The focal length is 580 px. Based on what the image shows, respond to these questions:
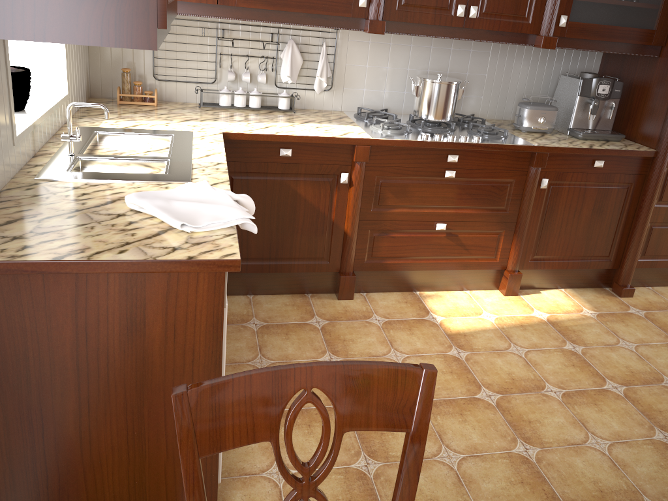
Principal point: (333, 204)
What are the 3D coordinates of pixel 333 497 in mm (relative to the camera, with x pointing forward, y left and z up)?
(1705, 3, -867)

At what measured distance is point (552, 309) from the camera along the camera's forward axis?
2938 mm

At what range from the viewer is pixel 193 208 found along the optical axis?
149 cm

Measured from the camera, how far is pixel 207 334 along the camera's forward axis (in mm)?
1356

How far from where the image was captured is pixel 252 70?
2.95 m

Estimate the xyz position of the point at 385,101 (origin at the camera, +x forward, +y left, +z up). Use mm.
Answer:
(3165, -281, 565)

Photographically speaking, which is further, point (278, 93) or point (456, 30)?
point (278, 93)

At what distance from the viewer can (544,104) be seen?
305cm

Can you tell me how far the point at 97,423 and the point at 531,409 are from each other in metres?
1.55

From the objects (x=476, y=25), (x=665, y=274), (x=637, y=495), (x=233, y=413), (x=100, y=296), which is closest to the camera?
(x=233, y=413)

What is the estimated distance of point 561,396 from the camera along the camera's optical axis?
2.26 metres

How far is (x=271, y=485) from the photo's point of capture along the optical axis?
173 cm

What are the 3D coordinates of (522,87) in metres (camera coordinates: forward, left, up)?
(3.31, -1.08, 0.67)

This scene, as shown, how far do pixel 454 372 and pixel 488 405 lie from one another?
21cm

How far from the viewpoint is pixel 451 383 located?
89.6 inches

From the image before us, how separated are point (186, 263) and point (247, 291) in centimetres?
152

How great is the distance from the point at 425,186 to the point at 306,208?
1.90 feet

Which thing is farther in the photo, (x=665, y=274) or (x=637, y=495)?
(x=665, y=274)

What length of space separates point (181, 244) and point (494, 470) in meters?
1.27

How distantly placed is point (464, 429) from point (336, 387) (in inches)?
57.8

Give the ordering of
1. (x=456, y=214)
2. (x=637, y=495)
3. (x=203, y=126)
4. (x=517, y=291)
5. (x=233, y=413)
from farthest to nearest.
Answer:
(x=517, y=291)
(x=456, y=214)
(x=203, y=126)
(x=637, y=495)
(x=233, y=413)

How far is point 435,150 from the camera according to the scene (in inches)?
106

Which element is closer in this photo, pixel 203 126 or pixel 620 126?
pixel 203 126
